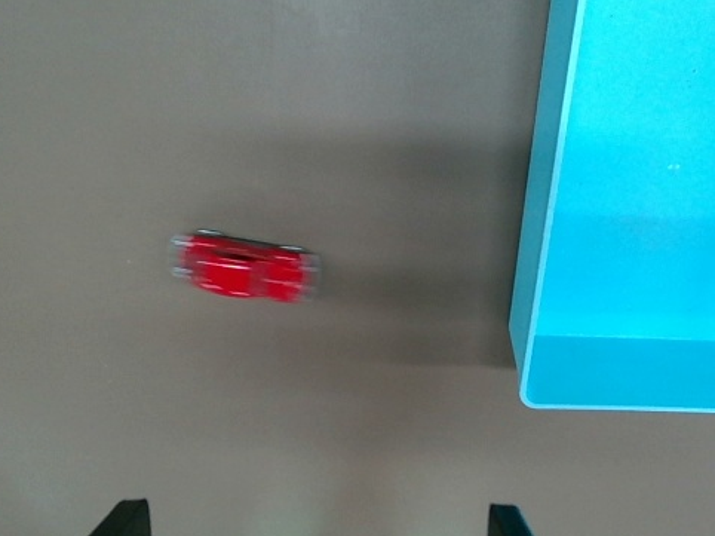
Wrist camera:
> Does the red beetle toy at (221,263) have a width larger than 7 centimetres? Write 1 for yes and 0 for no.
0
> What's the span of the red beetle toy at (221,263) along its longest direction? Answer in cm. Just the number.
12.7
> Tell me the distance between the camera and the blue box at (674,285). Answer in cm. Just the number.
49.0
